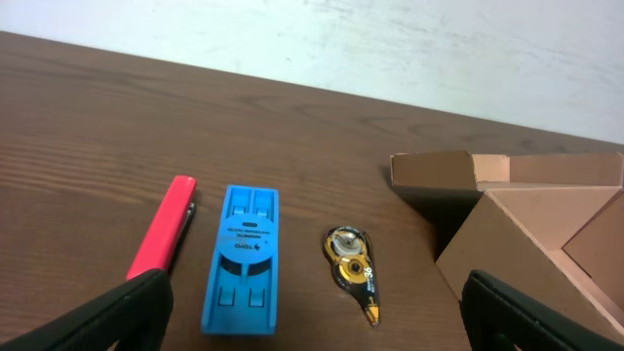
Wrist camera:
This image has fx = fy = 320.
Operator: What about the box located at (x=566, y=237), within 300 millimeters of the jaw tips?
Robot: No
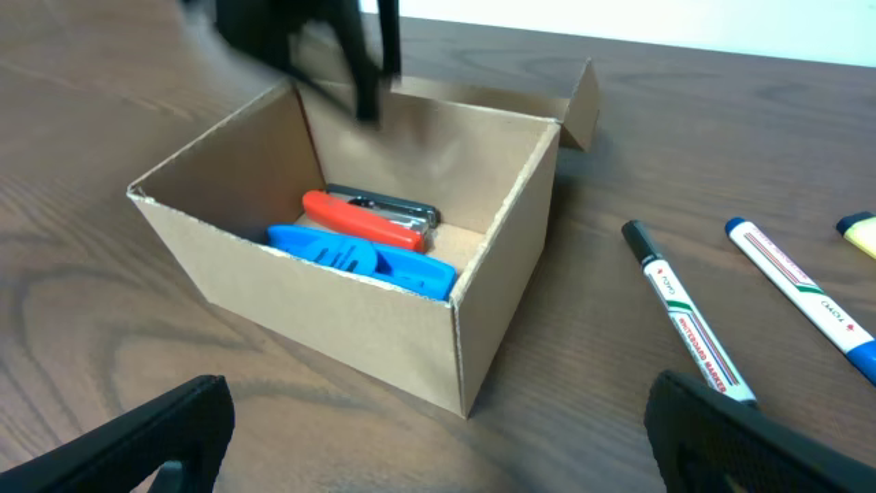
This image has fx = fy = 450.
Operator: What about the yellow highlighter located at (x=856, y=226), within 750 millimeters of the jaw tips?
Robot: Yes
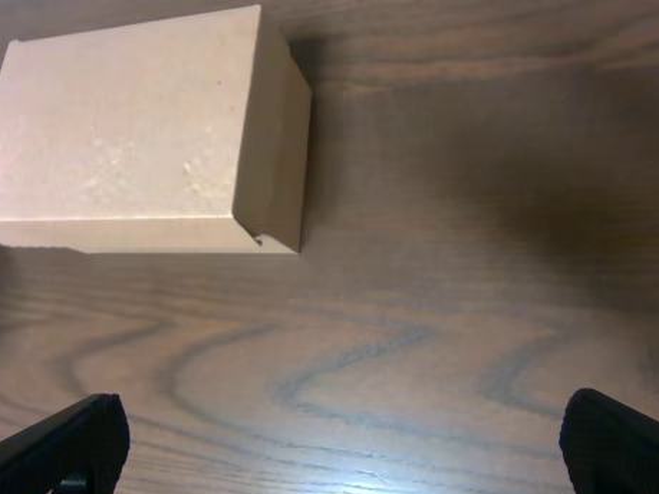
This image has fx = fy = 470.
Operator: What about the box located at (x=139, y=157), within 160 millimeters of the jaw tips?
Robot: No
